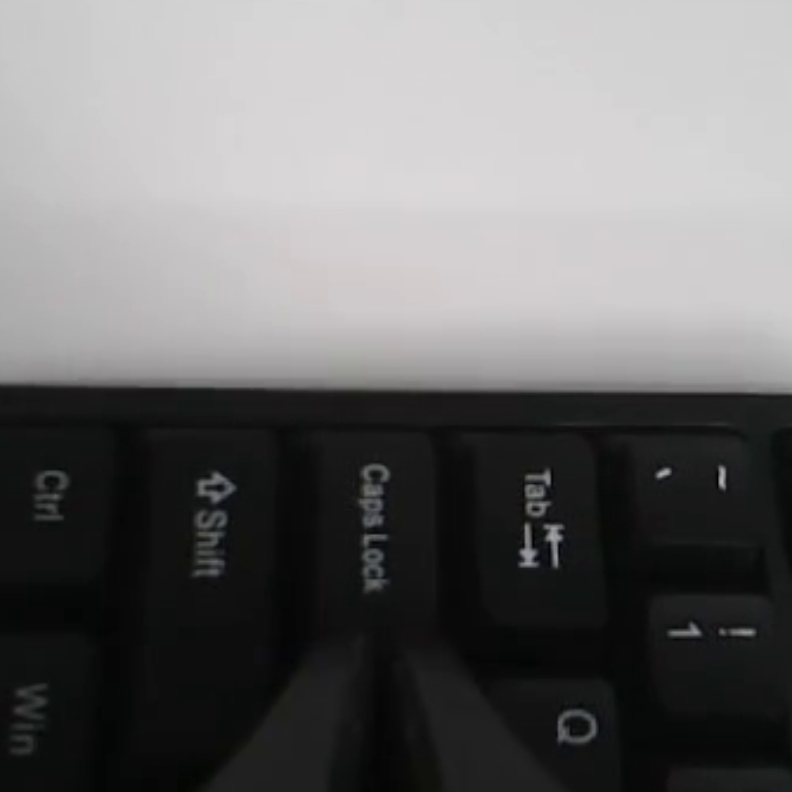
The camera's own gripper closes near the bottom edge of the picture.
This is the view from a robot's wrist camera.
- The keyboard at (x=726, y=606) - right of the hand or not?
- Yes
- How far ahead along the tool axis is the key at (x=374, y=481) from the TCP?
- 25 millimeters
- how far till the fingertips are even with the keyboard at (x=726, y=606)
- 16 millimeters
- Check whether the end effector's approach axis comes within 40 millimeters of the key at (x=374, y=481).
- Yes
